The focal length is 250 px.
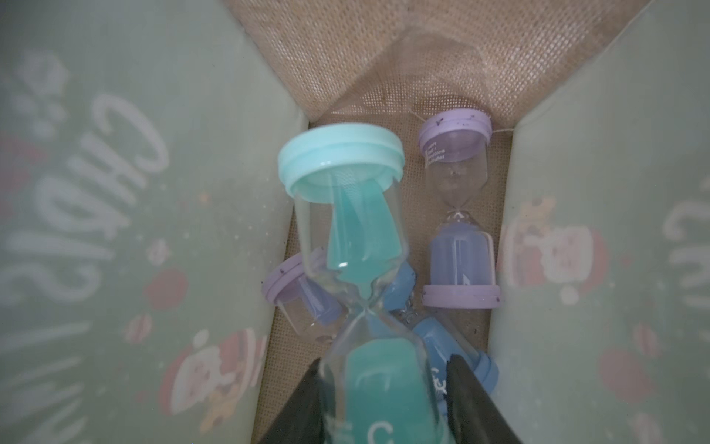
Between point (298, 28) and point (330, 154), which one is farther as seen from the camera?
point (298, 28)

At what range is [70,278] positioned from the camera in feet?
0.221

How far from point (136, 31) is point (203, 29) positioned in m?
0.026

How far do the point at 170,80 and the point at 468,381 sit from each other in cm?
13.3

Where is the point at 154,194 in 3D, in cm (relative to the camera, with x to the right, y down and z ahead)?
(-7.0, -1.0, 8.4)

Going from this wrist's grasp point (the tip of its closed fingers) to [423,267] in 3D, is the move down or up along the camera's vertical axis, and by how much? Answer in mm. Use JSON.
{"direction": "up", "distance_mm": 26}

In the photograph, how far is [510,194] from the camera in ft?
0.522

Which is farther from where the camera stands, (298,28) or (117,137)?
(298,28)

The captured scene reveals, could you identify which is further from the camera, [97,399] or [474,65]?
[474,65]

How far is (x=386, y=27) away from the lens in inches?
4.05

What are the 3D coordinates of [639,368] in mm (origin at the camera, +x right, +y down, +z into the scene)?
(97, 46, 86)

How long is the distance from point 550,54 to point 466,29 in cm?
3.9

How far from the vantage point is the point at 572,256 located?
0.115 m

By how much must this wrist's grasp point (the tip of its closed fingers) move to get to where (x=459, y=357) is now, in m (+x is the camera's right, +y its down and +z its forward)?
(0.030, -0.006, -0.004)

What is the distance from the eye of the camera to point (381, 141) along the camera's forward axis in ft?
0.275

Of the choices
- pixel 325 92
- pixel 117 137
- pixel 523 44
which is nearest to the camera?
pixel 117 137

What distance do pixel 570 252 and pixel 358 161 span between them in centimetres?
11.0

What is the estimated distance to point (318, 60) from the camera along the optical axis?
0.125m

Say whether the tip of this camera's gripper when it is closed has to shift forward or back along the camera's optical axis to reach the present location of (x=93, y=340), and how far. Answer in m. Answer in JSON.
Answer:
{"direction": "back", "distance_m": 0.020}

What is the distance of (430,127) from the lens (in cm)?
15.4

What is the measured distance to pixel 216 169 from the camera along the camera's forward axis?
107 mm

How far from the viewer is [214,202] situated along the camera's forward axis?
10.9cm

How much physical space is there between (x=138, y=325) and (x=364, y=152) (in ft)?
0.314

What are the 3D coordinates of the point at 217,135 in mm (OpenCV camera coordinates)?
(-61, -36, 105)

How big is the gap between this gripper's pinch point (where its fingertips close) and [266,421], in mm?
117

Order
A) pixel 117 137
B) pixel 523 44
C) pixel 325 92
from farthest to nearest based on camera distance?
pixel 325 92, pixel 523 44, pixel 117 137

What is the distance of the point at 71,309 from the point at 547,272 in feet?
0.608
